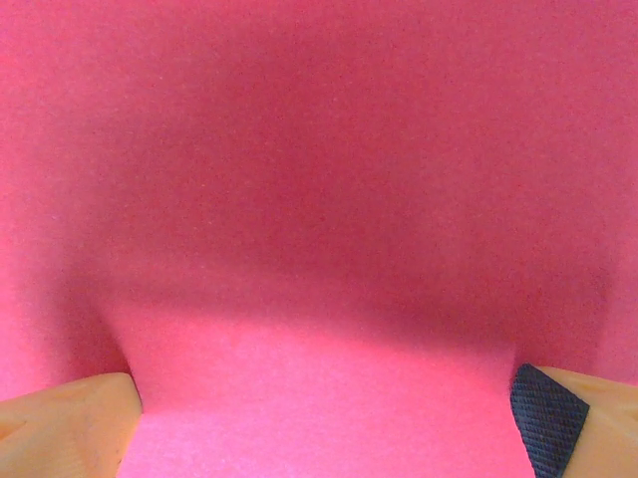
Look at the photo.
How far is the point at 368,208 from where the picture was taken in centimeters? No need to be exact.
Answer:
approx. 8 centimeters
Under 20 centimeters from the camera, the point at 57,409? Write 1 for yes and 0 for no.
Answer:
1
Tell me how far into the scene the point at 587,190 sits, measured from the camera. I need it in centimeters. No need to be exact.
Answer:
approx. 8 centimeters
Judge whether the point at 131,160 lies more than 4 centimeters away from the camera. Write 1 for yes and 0 for no.
Answer:
1
Depth to the point at 571,284, please. I need it in centimeters. No need to be exact.
Answer:
approx. 9 centimeters
Find the distance between the point at 19,224 and the camera. I need it in centimeters. No need to be exact.
Answer:
approx. 8 centimeters
Tell me how far it is between the point at 19,224 and the point at 131,160. I need it in centimeters. No need to be exact.
Answer:
approx. 3 centimeters
